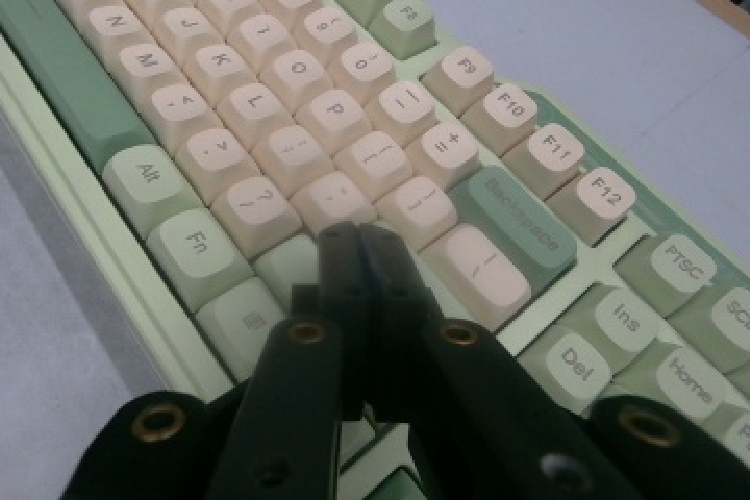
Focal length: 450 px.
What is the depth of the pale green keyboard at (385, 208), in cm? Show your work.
Real span ≈ 20.3 cm
Opposite edges: (32, 161), (726, 255)
Span in the image = √((726 - 32)² + (255 - 161)²) = 700 px
Depth = focal length · real span / span in the image = 450 · 20.3 / 700 = 13.1 cm
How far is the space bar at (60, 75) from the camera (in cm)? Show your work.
Real span ≈ 1.7 cm
Opposite edges: (41, 89), (93, 54)
Span in the image = √((93 - 41)² + (89 - 54)²) = 63 px
Depth = focal length · real span / span in the image = 450 · 1.7 / 63 = 12.1 cm
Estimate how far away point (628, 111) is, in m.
0.218
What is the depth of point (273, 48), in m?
0.142
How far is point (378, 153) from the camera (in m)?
0.128
